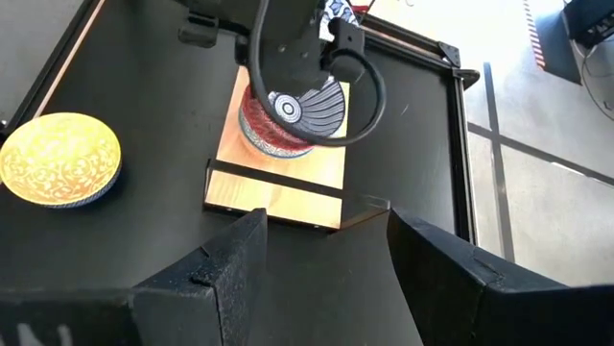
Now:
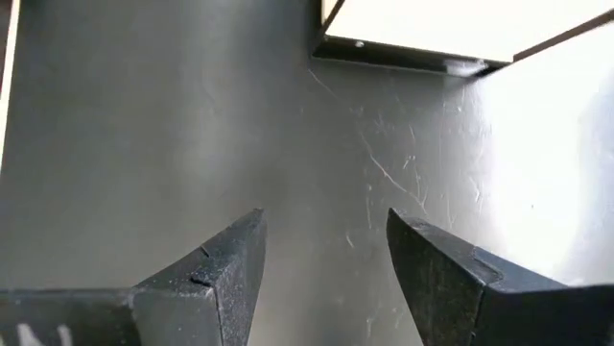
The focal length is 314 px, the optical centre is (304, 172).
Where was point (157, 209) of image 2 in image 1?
hidden
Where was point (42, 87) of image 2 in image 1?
out of view
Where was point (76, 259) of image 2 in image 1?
out of view
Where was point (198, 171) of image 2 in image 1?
hidden
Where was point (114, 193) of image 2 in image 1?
hidden
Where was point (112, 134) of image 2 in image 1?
[35, 264]
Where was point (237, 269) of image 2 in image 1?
on the gripper
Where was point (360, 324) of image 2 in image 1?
out of view
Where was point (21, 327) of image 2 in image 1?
on the gripper
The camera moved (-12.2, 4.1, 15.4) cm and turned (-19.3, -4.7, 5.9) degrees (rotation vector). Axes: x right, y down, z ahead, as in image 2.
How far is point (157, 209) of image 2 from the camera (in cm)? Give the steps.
In image 1: hidden, so can't triangulate
Depth ≈ 27.1 cm
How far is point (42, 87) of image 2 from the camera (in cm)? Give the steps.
In image 1: out of view, so can't triangulate
Depth ≈ 25.8 cm
